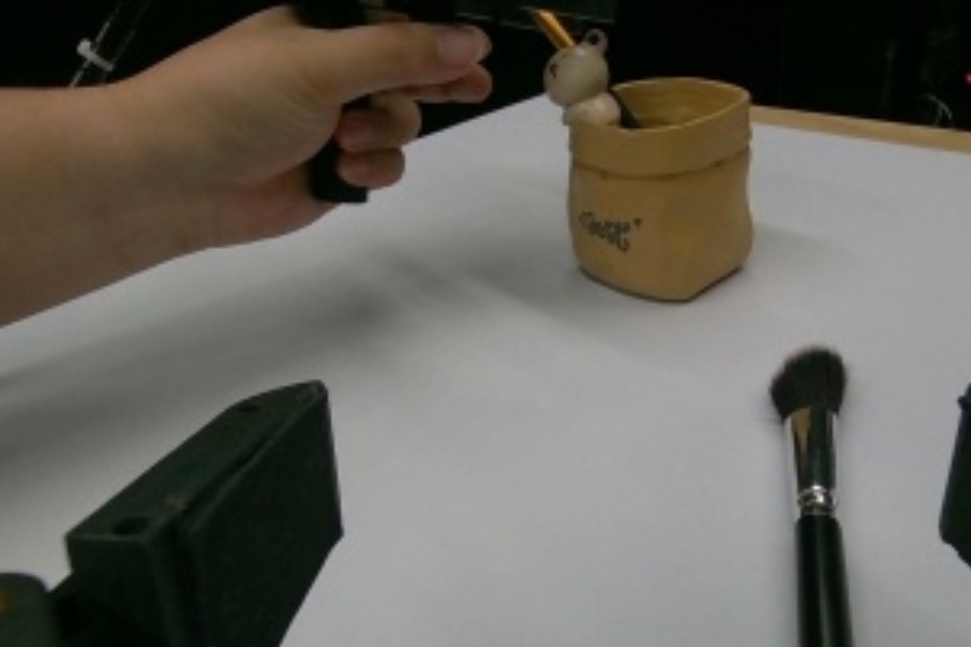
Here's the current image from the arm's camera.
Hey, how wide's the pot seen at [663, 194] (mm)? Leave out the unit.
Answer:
76
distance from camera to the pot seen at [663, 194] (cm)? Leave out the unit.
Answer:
27.9
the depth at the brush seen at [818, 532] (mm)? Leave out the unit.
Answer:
177
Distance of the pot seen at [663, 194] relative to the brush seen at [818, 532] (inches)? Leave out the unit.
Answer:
6.1
